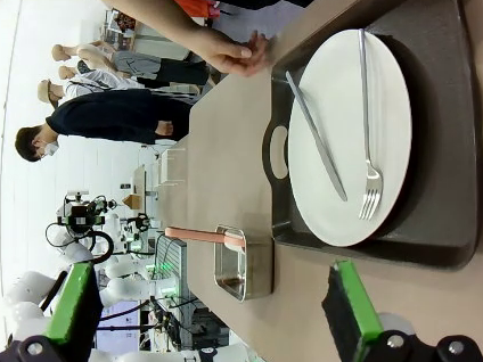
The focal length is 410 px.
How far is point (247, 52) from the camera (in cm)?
74.0
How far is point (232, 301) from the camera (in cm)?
88.8
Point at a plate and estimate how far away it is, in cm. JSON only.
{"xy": [329, 84], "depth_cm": 52.2}
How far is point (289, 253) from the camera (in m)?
0.645
